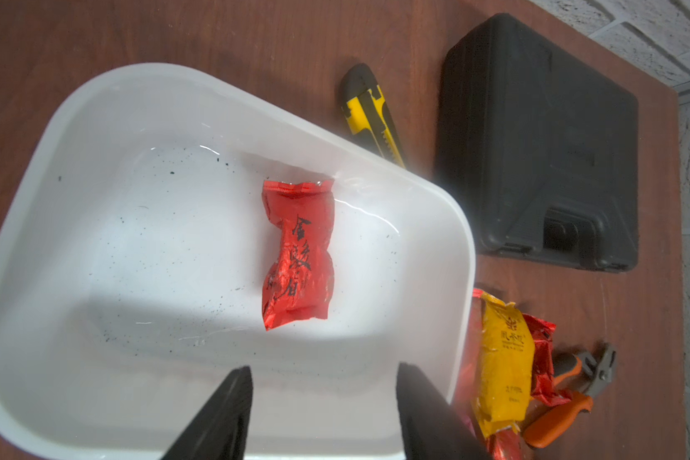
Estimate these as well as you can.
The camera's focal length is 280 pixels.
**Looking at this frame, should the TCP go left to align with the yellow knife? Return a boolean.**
false

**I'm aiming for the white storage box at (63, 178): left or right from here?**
My answer: left.

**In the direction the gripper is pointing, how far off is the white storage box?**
Estimated 57 millimeters.

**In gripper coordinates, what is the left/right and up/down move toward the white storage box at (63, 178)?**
It's 119 millimeters left and 46 millimeters up.

